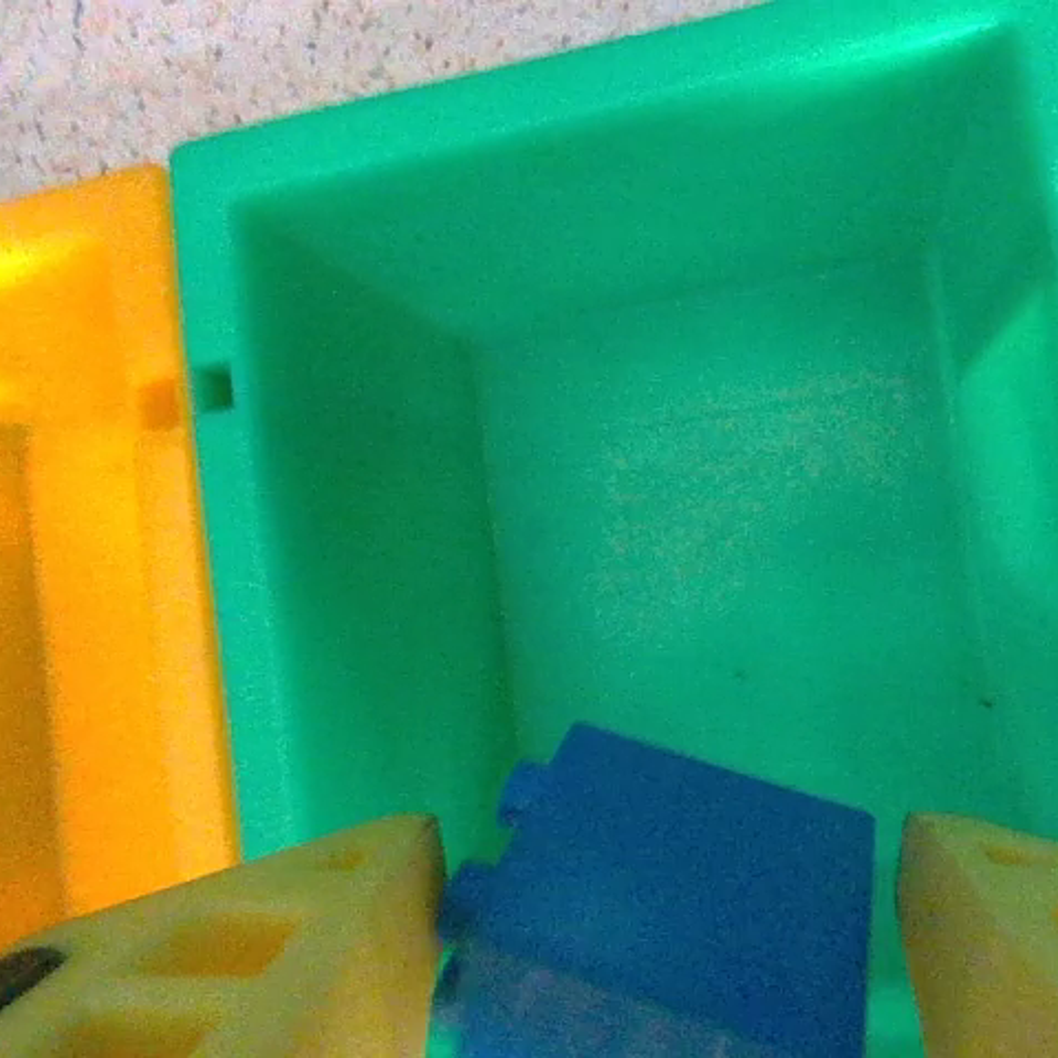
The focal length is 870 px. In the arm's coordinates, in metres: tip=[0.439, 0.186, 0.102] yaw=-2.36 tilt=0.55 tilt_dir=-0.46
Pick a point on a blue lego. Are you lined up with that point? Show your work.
Blue lego: at (677, 880)
Going straight down, the gripper lands at: (670, 858)
Offset right in the picture ≈ 0.001 m
Offset up in the picture ≈ -0.001 m
Picture right, in the arm's axes = (cos(yaw), sin(yaw)) = (cos(-2.36), sin(-2.36)) = (-0.710, -0.704)
Picture up, in the arm's axes = (-sin(yaw), cos(yaw)) = (0.704, -0.710)
Move = offset right * picture right + offset up * picture up = 0.001 * (-0.710, -0.704) + (-0.001) * (0.704, -0.710) = (-0.001, 0.000) m
Target = tip + move = (0.439, 0.186) + (-0.001, 0.000) = (0.438, 0.186) m
Distance to move = sqrt((-0.001)^2 + 0.000^2) = 0.001 m
Lined up (within 0.02 m)? 0.001 < 0.02, so yes
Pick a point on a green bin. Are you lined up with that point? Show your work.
Green bin: at (699, 221)
Going straight down, the gripper lands at: (670, 858)
Offset right in the picture ≈ -0.003 m
Offset up in the picture ≈ 0.092 m
Picture right, in the arm's axes = (cos(yaw), sin(yaw)) = (cos(-2.36), sin(-2.36)) = (-0.710, -0.704)
Picture up, in the arm's axes = (-sin(yaw), cos(yaw)) = (0.704, -0.710)
Move = offset right * picture right + offset up * picture up = -0.003 * (-0.710, -0.704) + 0.092 * (0.704, -0.710) = (0.067, -0.063) m
Target = tip + move = (0.439, 0.186) + (0.067, -0.063) = (0.506, 0.123) m
Distance to move = sqrt(0.067^2 + (-0.063)^2) = 0.092 m
Lined up (within 0.02 m)? 0.092 >= 0.02, so no
